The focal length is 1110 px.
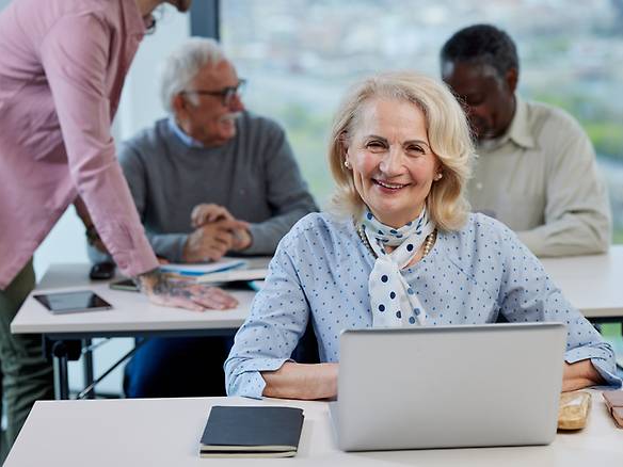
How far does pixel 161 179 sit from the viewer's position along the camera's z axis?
3542mm

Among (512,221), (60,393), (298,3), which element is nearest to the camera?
(60,393)

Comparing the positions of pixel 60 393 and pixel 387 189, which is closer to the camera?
pixel 387 189

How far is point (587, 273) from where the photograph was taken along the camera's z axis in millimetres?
3017

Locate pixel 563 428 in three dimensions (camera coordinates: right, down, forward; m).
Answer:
(0.41, 0.32, 1.81)

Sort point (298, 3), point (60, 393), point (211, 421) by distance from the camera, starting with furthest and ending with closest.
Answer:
point (298, 3)
point (60, 393)
point (211, 421)

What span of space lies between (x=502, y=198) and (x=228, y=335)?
1.11m

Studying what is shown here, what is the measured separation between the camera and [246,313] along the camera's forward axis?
2713 millimetres

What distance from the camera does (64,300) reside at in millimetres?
2835

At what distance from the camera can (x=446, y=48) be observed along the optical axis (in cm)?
328

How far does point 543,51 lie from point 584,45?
158mm

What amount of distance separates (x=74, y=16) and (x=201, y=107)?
2.71 feet

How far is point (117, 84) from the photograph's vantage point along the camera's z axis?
2.97 metres

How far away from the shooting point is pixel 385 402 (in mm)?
1675

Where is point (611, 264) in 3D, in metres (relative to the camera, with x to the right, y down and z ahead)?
(0.84, 0.09, 3.11)

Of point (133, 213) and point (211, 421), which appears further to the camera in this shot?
point (133, 213)

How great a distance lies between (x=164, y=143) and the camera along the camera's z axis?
141 inches

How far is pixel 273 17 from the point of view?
14.1 feet

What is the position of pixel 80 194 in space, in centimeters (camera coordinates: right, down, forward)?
(-59, -10, 283)

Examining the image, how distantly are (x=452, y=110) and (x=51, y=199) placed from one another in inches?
48.9

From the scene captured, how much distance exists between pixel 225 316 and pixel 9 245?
25.1 inches

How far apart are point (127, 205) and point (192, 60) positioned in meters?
0.85
